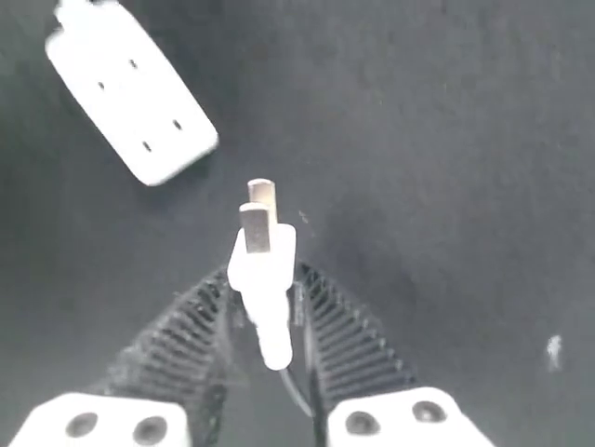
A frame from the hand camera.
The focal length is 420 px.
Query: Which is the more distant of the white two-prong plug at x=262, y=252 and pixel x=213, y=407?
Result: The white two-prong plug at x=262, y=252, it's more distant.
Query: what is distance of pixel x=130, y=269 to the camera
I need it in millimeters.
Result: Pixel x=130, y=269 sits about 160 millimeters away.
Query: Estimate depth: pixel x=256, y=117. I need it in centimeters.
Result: Close to 15.6 centimeters.
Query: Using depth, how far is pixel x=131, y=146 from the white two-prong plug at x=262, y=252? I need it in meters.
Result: About 0.066 meters.
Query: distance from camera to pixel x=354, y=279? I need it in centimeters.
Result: That's 17.2 centimeters.
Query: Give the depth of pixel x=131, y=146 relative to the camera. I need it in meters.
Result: Approximately 0.143 meters.
